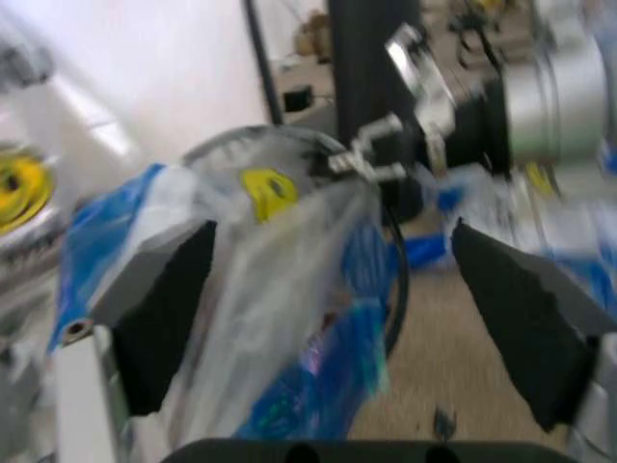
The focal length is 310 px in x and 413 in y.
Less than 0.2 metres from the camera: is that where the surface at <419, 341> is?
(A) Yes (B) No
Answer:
B
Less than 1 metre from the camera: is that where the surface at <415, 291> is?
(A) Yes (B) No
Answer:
A
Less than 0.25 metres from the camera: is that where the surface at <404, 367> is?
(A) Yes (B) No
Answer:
B
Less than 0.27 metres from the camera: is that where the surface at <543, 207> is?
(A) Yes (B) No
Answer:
B
